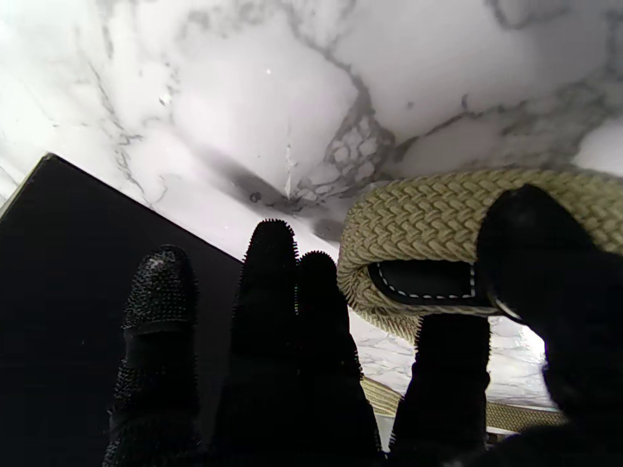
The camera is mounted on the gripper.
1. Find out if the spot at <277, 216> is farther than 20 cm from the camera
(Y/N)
N.
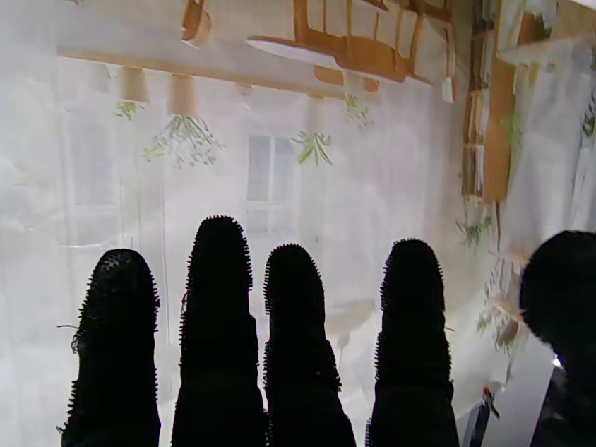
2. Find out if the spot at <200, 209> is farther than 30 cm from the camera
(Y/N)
Y.
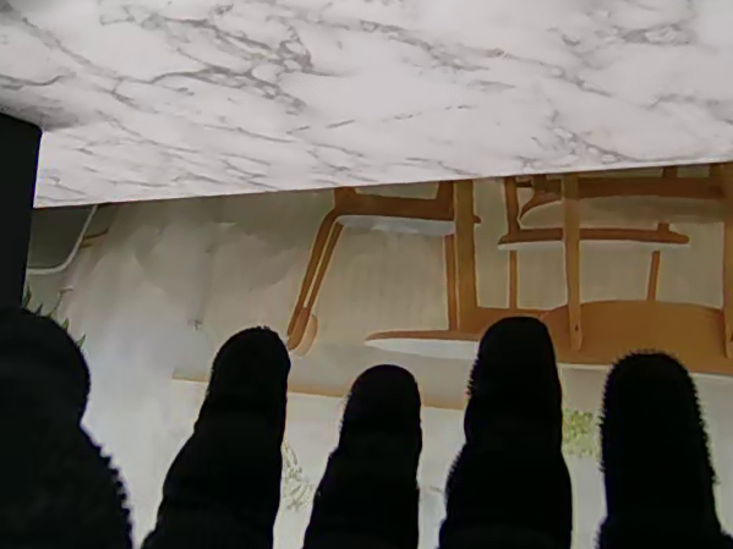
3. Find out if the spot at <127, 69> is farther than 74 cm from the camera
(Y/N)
N.
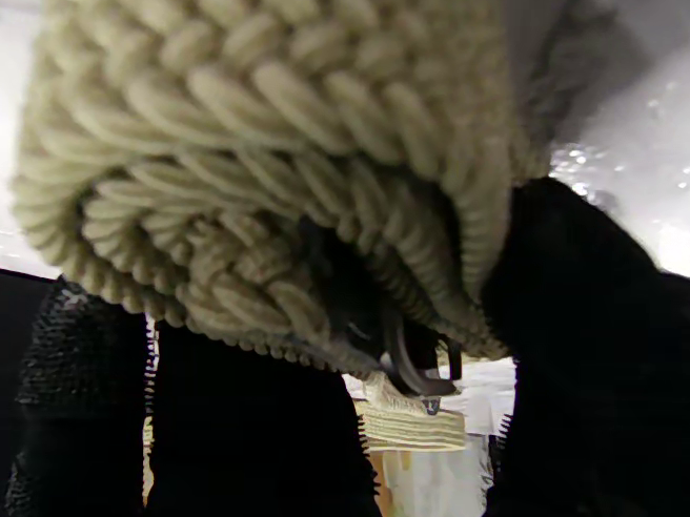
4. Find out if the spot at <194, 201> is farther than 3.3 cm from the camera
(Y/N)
Y.
